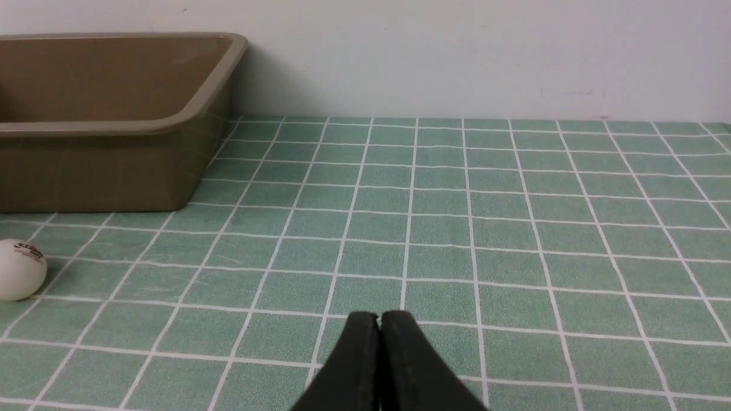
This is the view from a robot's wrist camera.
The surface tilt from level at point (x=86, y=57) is 86 degrees.
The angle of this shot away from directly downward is 56 degrees.
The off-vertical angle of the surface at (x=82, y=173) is 15 degrees.
